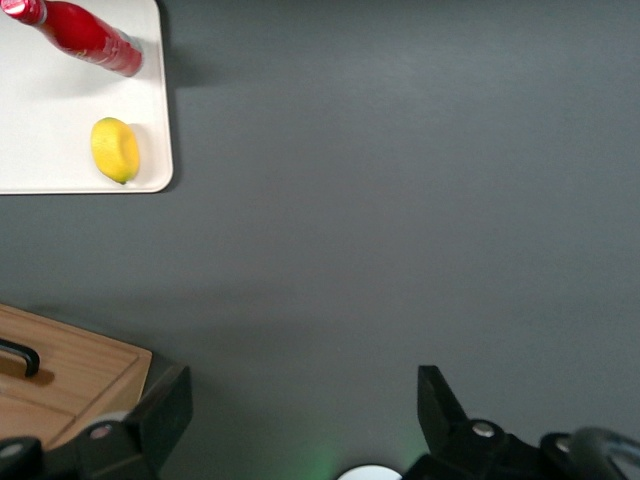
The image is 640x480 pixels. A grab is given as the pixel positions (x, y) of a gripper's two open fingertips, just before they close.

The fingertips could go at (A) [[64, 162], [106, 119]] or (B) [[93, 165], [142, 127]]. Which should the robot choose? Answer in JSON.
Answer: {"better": "B", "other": "finger_hits_object"}

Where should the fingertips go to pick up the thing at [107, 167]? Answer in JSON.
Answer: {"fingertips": [[89, 157], [148, 152]]}

